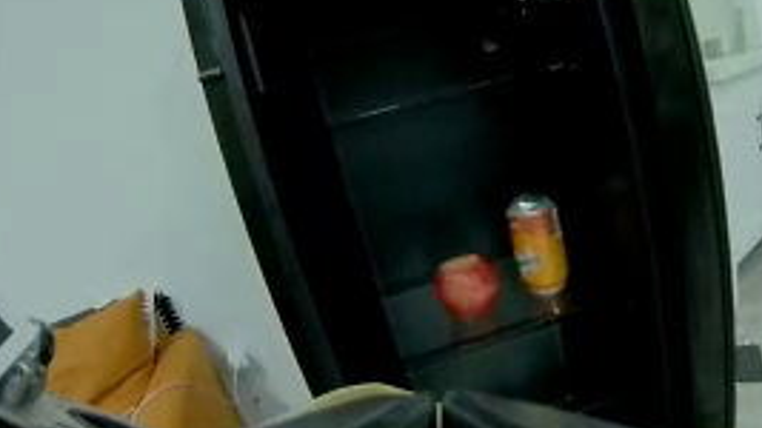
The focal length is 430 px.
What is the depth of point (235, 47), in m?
0.328
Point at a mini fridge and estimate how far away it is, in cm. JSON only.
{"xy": [418, 61], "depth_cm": 63.4}
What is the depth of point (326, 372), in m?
0.367
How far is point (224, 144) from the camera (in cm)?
33.6
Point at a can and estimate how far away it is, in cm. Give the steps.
Position in the image: (532, 218)
Endpoints: (529, 196), (548, 294)
Apparent size = √((548 - 529)² + (294 - 196)²) = 100 px
True size ≈ 12.8 cm
Distance from the camera = focal length · true size / apparent size = 430 · 12.8 / 100 = 55.0 cm
